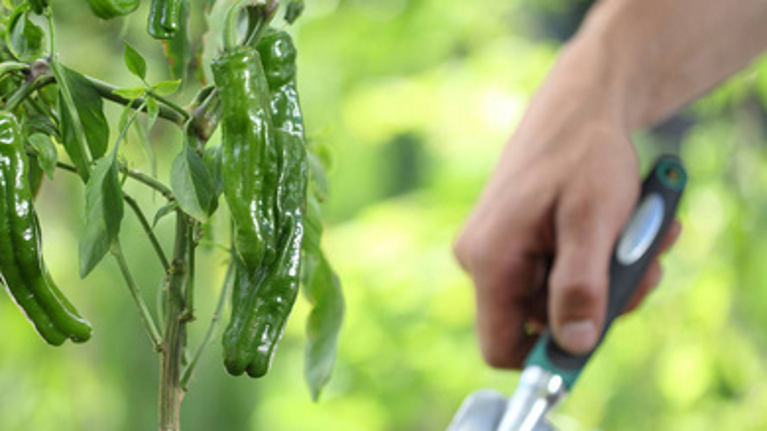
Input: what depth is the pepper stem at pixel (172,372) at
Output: 56.7 centimeters.
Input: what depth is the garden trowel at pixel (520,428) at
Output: 76.5 centimeters.
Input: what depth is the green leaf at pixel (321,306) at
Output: 62.4 centimeters.
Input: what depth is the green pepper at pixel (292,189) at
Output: 53.2 centimeters.
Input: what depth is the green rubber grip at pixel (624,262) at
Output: 80.5 centimeters.
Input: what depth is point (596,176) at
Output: 77.9 centimeters.
